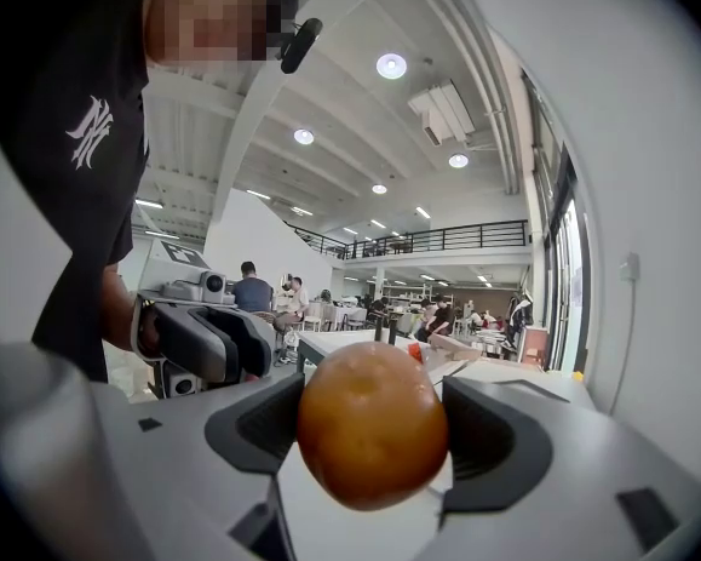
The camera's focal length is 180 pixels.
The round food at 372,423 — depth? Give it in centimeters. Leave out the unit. 6.3
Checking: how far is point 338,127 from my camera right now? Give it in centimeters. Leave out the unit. 427.6
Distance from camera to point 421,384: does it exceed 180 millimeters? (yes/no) No.
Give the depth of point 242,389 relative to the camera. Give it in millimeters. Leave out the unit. 70
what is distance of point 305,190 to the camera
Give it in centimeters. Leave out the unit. 685.9
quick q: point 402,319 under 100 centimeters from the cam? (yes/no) No.
